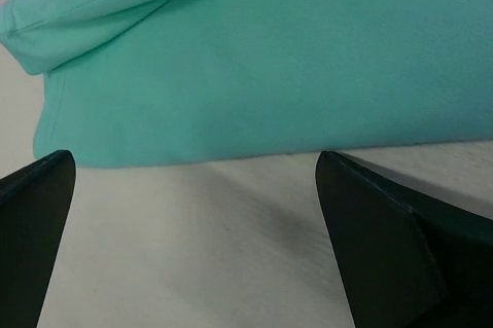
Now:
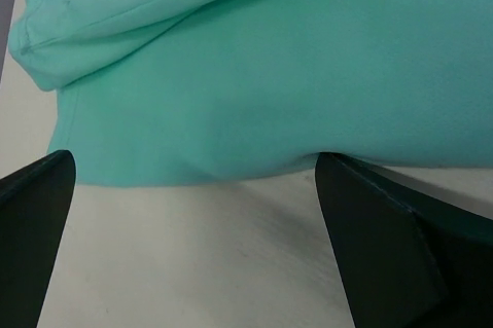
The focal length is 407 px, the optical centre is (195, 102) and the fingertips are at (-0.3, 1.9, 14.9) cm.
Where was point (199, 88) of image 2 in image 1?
[184, 69]
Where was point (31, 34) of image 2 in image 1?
[17, 17]
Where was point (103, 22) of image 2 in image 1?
[89, 4]
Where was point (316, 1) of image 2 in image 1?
out of view
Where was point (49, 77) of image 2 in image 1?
[36, 61]
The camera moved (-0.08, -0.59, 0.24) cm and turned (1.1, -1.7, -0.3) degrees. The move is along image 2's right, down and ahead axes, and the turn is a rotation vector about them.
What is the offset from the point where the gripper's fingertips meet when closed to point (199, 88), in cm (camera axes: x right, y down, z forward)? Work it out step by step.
In image 1: (184, 69)
Lens distortion: small, but the point shifts too little to triangulate reliably
Estimated depth ≈ 19.4 cm
Right of the camera = (x - centre x) × depth / focal length = (199 - 195) × 19.4 / 407 = 0.2 cm
Down from the camera = (y - centre y) × depth / focal length = (88 - 102) × 19.4 / 407 = -0.7 cm
Offset = (right, down, depth) - fingertips = (0.2, -0.7, 19.4) - (-0.3, 1.9, 14.9) = (0.5, -2.6, 4.5) cm
Is that point where the fingertips would close? no
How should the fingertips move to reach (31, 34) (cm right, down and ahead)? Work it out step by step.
In image 1: (17, 17)
Lens distortion: small
Without the rotation = (17, 17) rotated by (-1.1, 1.7, 0.3) degrees = (32, 25)
Shift in y = 25 - 34 = -9 px, too small to triangulate
Estimated depth ≈ 24.3 cm
Right of the camera = (x - centre x) × depth / focal length = (31 - 195) × 24.3 / 407 = -9.8 cm
Down from the camera = (y - centre y) × depth / focal length = (34 - 102) × 24.3 / 407 = -4.1 cm
Offset = (right, down, depth) - fingertips = (-9.8, -4.1, 24.3) - (-0.3, 1.9, 14.9) = (-9.5, -6.0, 9.4) cm
Is that point where the fingertips would close? no
